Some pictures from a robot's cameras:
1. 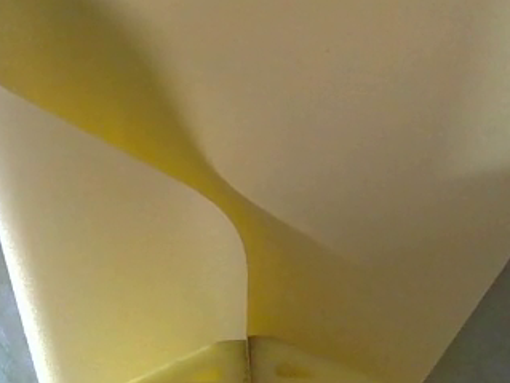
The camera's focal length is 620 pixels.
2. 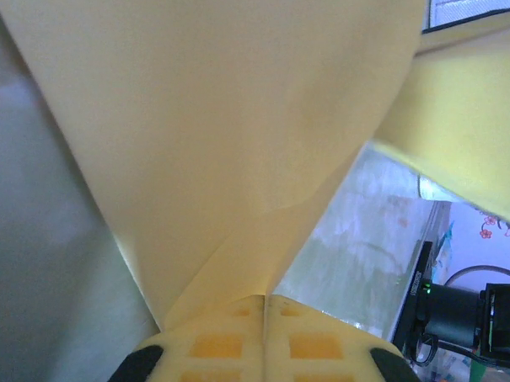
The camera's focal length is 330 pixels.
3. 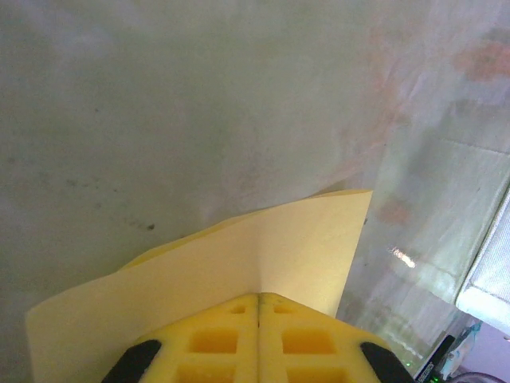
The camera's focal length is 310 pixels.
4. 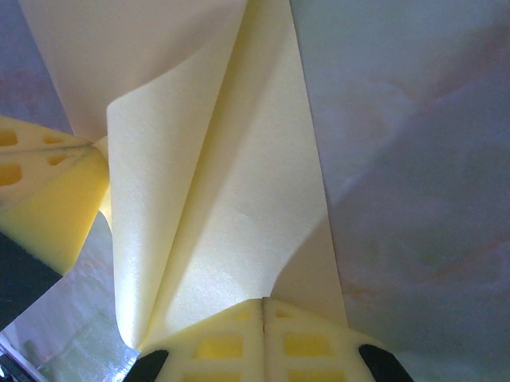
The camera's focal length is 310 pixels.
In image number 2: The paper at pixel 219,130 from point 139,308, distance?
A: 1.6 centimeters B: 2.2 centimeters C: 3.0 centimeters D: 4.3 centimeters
D
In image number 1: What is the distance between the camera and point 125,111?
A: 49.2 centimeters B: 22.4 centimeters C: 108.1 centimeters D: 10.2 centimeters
D
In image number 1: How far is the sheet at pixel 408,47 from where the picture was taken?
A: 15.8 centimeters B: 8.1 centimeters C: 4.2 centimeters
B
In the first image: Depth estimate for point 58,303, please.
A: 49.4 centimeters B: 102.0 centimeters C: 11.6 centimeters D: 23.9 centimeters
C
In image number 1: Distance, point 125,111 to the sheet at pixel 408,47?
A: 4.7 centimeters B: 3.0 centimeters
A
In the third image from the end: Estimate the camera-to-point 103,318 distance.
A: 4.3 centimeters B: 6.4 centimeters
B
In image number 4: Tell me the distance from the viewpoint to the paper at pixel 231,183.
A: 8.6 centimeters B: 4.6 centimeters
A
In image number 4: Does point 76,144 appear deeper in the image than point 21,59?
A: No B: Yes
A
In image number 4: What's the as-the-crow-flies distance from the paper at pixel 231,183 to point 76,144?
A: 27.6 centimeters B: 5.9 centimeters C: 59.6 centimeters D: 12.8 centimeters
B
